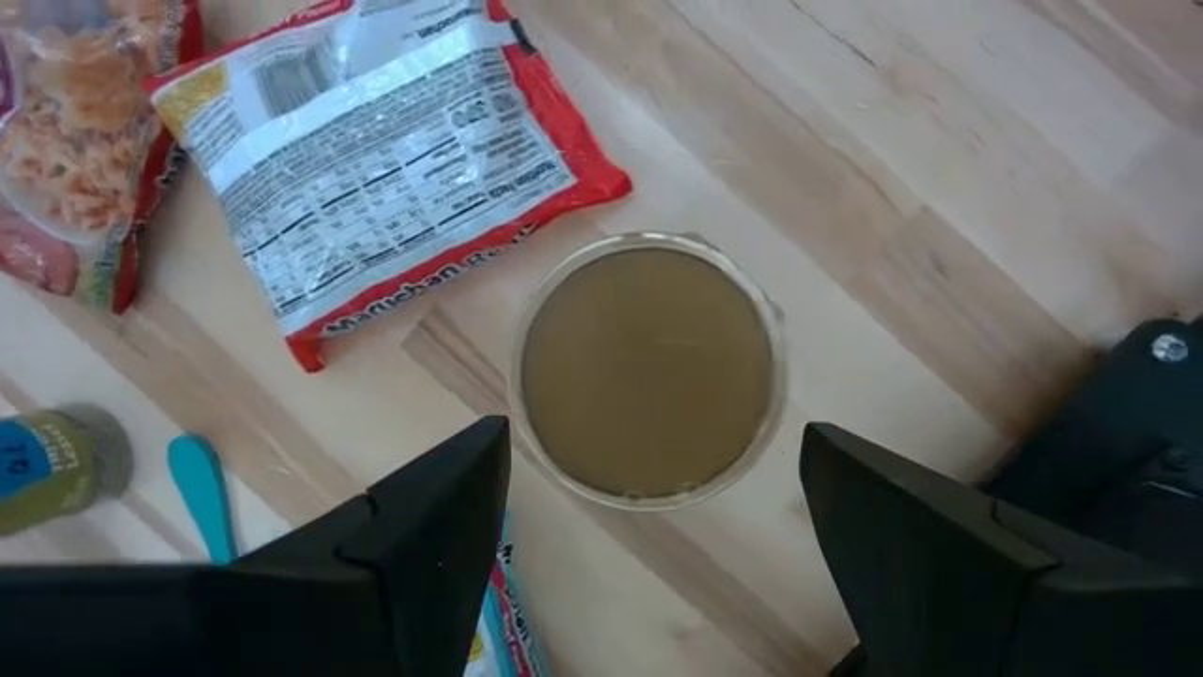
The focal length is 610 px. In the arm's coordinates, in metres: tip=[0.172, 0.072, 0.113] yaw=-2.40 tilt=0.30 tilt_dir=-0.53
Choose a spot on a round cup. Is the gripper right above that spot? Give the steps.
Round cup: at (649, 369)
Where the gripper would land: (661, 425)
Offset right in the picture ≈ -0.003 m
Offset up in the picture ≈ 0.012 m
Picture right, in the arm's axes = (cos(yaw), sin(yaw)) = (cos(-2.40), sin(-2.40)) = (-0.737, -0.675)
Picture up, in the arm's axes = (-sin(yaw), cos(yaw)) = (0.675, -0.737)
Move = offset right × picture right + offset up × picture up = -0.003 × (-0.737, -0.675) + 0.012 × (0.675, -0.737) = (0.010, -0.007) m
Goal = tip + move = (0.172, 0.072) + (0.010, -0.007) = (0.182, 0.065) m
Length of the move = √(0.010² + (-0.007)²) = 0.012 m
Lined up (within 0.02 m)? 0.012 < 0.02, so yes
